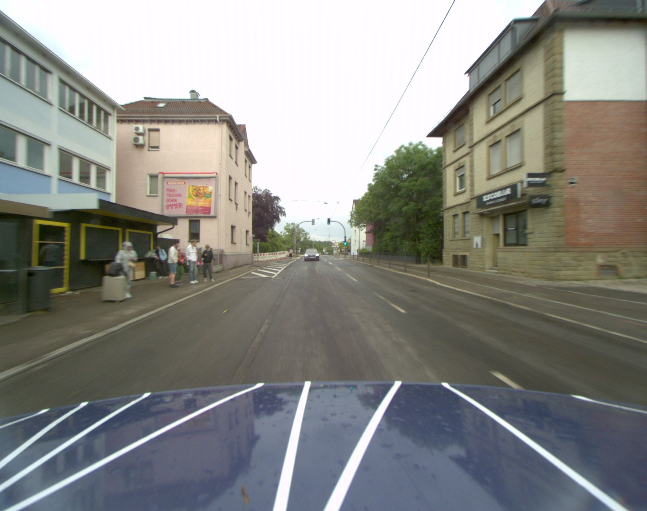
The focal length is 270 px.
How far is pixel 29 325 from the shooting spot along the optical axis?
17.8 ft

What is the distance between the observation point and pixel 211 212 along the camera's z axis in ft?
58.3

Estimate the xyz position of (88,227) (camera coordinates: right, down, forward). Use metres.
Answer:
(-8.27, -0.97, 8.84)

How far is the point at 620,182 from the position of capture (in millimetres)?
11682

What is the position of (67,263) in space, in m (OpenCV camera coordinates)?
(-8.23, 0.26, 8.08)

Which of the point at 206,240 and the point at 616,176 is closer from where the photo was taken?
the point at 616,176

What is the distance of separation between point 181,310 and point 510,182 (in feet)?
51.9

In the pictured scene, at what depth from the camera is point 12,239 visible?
21.3ft

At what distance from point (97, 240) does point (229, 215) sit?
32.3 feet

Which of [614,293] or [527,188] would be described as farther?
[527,188]

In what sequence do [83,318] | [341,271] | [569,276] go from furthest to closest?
[341,271] → [569,276] → [83,318]

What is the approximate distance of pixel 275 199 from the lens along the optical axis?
40534 mm

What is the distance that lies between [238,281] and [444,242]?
18.5 meters

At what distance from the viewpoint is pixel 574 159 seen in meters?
11.6

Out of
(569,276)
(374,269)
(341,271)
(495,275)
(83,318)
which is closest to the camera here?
(83,318)

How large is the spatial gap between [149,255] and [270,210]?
92.3ft

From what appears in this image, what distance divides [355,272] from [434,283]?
5.95 meters

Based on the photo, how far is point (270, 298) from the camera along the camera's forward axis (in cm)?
897

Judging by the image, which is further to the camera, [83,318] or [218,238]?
[218,238]

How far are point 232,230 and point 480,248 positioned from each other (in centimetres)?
1704

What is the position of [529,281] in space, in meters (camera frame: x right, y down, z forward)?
(8.89, 1.13, 12.27)

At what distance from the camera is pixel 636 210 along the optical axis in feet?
38.6

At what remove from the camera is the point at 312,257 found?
31903 millimetres
